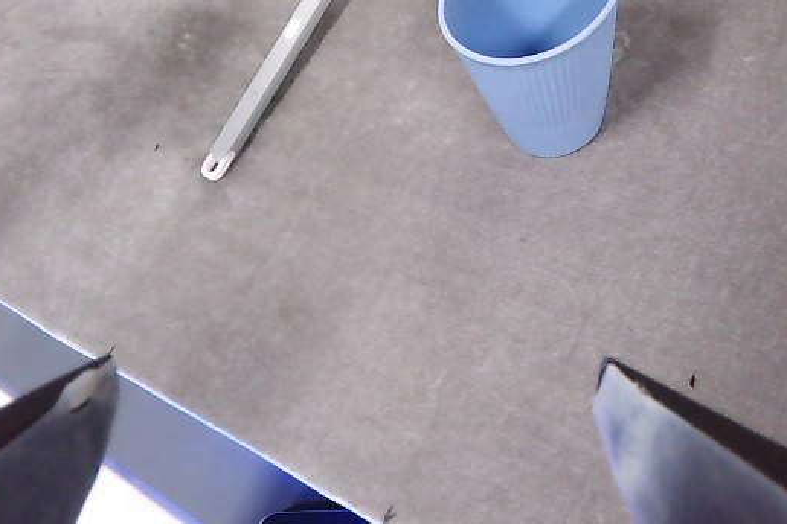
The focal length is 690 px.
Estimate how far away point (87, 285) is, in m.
0.491
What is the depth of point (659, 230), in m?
0.359
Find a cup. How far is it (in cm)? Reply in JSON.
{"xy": [533, 31], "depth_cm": 38.4}
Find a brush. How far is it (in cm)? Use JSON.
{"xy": [282, 52], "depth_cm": 49.3}
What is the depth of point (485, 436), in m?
0.350
